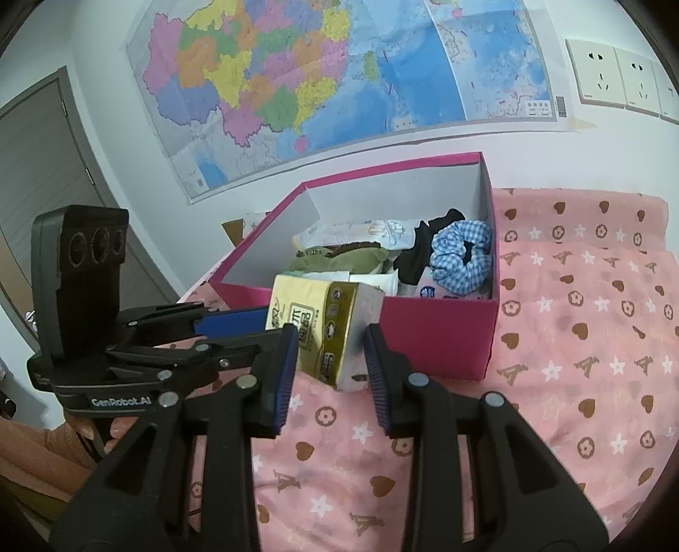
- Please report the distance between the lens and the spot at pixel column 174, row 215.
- 85.9 cm
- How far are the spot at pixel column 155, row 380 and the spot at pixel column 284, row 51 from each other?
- 44.7 cm
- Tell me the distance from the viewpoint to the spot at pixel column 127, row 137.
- 69.8 cm
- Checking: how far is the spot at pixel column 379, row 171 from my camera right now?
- 35.3 cm
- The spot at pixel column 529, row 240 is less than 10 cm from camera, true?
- No
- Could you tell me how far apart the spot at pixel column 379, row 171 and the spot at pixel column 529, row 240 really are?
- 23.9 cm
